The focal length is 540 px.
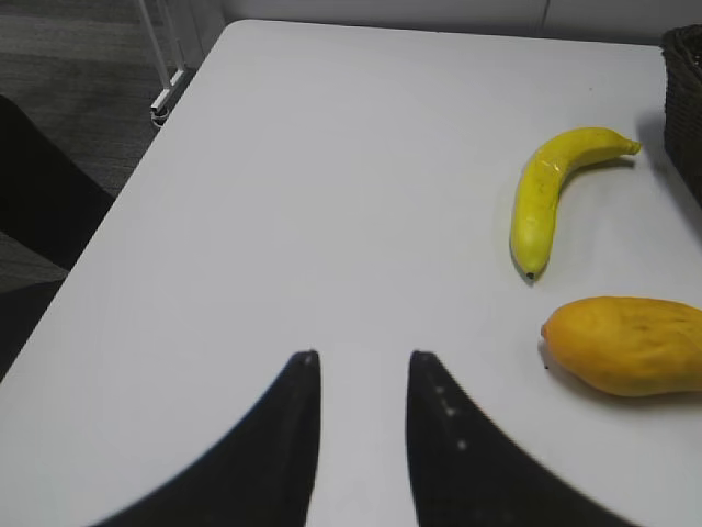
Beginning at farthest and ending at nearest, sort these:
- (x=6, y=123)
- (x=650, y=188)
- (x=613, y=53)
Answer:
1. (x=6, y=123)
2. (x=613, y=53)
3. (x=650, y=188)

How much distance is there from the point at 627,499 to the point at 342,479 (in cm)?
15.7

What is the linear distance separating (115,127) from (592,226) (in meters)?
1.645

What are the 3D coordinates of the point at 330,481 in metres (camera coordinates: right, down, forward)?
(-0.012, 0.136, 0.313)

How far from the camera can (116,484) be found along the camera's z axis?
32.4cm

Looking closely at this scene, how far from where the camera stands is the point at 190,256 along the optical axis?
42.1 centimetres

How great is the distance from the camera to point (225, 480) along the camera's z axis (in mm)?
71

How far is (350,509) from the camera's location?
303 mm

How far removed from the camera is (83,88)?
1874 mm

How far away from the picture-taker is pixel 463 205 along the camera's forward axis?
436 millimetres

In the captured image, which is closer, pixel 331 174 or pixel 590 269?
pixel 590 269

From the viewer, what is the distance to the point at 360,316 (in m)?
0.377

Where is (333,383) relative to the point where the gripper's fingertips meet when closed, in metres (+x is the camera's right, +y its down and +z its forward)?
(-0.014, 0.054, 0.228)

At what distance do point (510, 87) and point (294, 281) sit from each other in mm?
298

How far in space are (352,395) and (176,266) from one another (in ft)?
0.567

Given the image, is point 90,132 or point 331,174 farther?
point 90,132

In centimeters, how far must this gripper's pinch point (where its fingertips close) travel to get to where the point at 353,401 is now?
22.9

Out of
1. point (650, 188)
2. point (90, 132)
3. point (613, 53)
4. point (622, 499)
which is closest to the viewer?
point (622, 499)

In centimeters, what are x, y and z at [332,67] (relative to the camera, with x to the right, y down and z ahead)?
(-1.9, -18.7, 56.9)

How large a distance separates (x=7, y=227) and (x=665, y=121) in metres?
0.834

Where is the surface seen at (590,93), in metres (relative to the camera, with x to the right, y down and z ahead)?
(0.229, -0.145, 0.520)

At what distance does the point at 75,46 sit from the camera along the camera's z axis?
205.2 centimetres

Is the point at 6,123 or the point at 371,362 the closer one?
the point at 371,362

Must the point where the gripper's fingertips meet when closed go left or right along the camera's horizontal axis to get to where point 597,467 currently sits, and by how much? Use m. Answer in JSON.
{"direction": "right", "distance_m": 0.136}

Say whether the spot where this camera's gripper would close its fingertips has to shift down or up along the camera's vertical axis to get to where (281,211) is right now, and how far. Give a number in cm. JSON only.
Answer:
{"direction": "up", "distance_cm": 6.4}

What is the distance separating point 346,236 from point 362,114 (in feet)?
0.494

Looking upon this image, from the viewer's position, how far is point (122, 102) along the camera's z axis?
180.9cm
